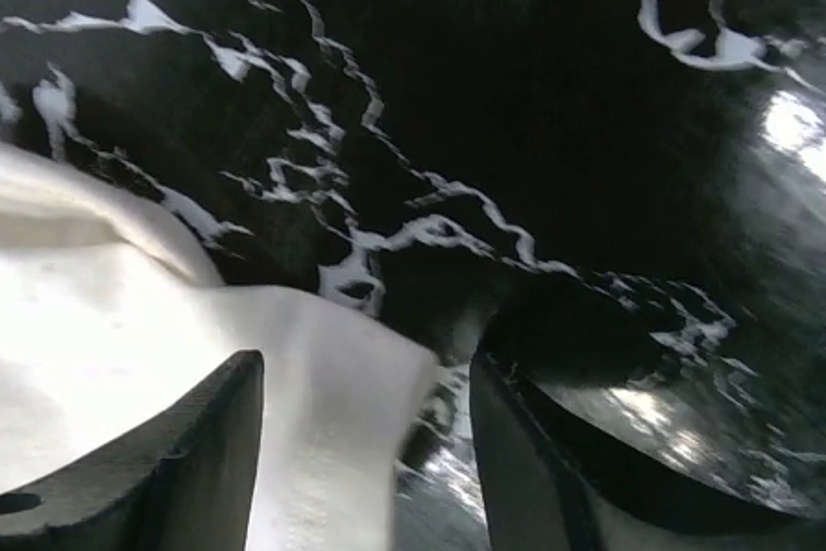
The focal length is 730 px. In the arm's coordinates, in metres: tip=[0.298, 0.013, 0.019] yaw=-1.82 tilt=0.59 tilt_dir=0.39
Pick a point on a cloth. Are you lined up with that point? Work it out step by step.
Cloth: pixel (19, 307)
Going straight down, the gripper lands at: (373, 360)
Gap right in the picture ~ -0.070 m
Gap up in the picture ~ 0.012 m
Picture right, in the arm's axes = (cos(yaw), sin(yaw)) = (cos(-1.82), sin(-1.82)) = (-0.247, -0.969)
Picture up, in the arm's axes = (-sin(yaw), cos(yaw)) = (0.969, -0.247)
Move = gap right * picture right + gap up * picture up = -0.070 * (-0.247, -0.969) + 0.012 * (0.969, -0.247) = (0.029, 0.065) m
Goal = tip + move = (0.298, 0.013) + (0.029, 0.065) = (0.327, 0.078) m
Distance to move = sqrt(0.029**2 + 0.065**2) = 0.071 m
Lined up (within 0.02 m)? 0.071 >= 0.02, so no
